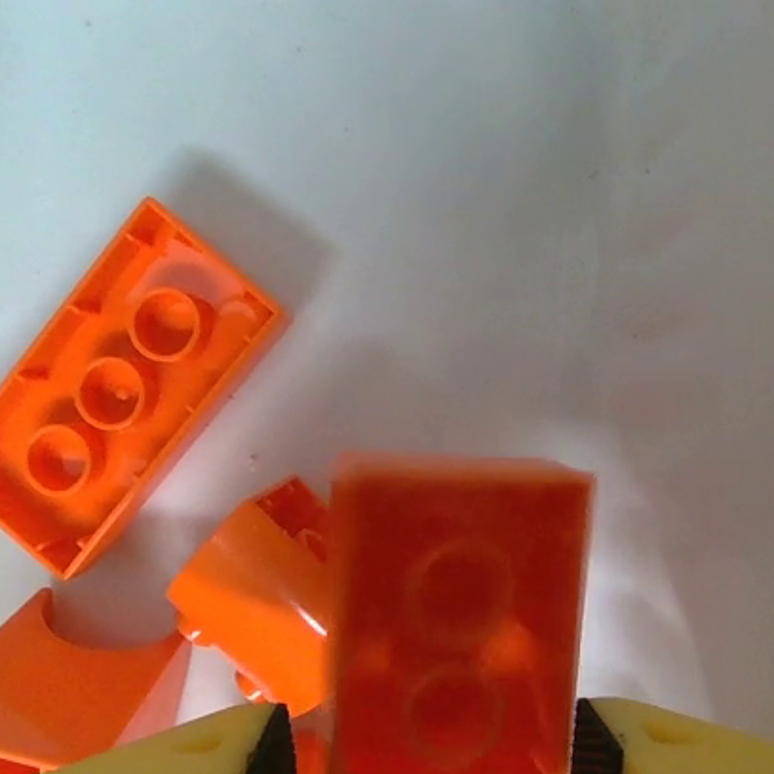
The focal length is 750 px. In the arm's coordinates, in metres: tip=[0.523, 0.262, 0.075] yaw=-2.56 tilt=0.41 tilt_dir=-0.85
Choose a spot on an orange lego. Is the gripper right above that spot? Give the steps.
Orange lego: at (160, 329)
Where the gripper would land: (435, 734)
Gap right in the picture ≈ -0.049 m
Gap up in the picture ≈ 0.056 m
Picture right, in the arm's axes = (cos(yaw), sin(yaw)) = (cos(-2.56), sin(-2.56)) = (-0.836, -0.549)
Picture up, in the arm's axes = (-sin(yaw), cos(yaw)) = (0.549, -0.836)
Move = gap right · picture right + gap up · picture up = -0.049 · (-0.836, -0.549) + 0.056 · (0.549, -0.836) = (0.072, -0.020) m
Goal = tip + move = (0.523, 0.262) + (0.072, -0.020) = (0.595, 0.242) m
Distance to move = √(0.072² + (-0.020)²) = 0.075 m
Lined up (within 0.02 m)? 0.075 ≥ 0.02, so no
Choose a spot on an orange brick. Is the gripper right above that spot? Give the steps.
Orange brick: at (33, 704)
Where the gripper would land: (435, 734)
Gap right in the picture ≈ -0.067 m
Gap up in the picture ≈ -0.006 m (measured parallel to the ground, though from here the point appears above the landing spot)
Picture right, in the arm's axes = (cos(yaw), sin(yaw)) = (cos(-2.56), sin(-2.56)) = (-0.836, -0.549)
Picture up, in the arm's axes = (-sin(yaw), cos(yaw)) = (0.549, -0.836)
Move = gap right · picture right + gap up · picture up = -0.067 · (-0.836, -0.549) + (-0.006) · (0.549, -0.836) = (0.053, 0.042) m
Goal = tip + move = (0.523, 0.262) + (0.053, 0.042) = (0.576, 0.304) m
Distance to move = √(0.053² + 0.042²) = 0.068 m
Lined up (within 0.02 m)? 0.068 ≥ 0.02, so no
